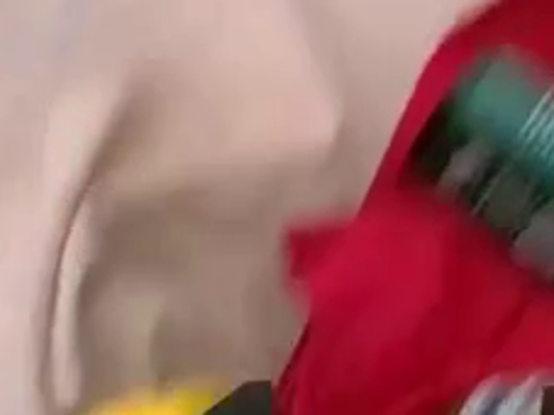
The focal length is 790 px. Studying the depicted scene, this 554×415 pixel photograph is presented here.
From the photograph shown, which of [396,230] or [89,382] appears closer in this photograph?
[89,382]

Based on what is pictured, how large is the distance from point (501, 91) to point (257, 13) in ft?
0.342

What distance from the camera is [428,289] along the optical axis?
0.858 feet

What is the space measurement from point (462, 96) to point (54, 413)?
168 millimetres

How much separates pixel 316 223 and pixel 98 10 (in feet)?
0.392

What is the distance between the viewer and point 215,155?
10.44 inches

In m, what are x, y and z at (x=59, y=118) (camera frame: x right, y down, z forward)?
(-0.072, -0.029, 0.271)

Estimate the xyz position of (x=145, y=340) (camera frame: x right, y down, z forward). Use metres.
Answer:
(-0.038, 0.039, 0.230)

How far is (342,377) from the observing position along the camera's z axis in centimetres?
24.5

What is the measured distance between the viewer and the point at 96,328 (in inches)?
9.04

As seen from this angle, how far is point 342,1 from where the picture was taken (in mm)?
342

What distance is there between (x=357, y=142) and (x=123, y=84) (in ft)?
0.296

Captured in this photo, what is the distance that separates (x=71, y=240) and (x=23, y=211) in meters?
0.026

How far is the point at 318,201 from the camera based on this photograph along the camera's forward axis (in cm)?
27.3

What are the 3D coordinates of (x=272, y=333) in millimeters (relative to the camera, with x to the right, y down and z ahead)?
(-1, 41, 254)

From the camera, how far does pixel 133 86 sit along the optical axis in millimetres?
288

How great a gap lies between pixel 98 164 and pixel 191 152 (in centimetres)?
3.0

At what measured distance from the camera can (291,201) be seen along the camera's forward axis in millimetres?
270

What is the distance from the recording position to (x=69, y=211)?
0.238m
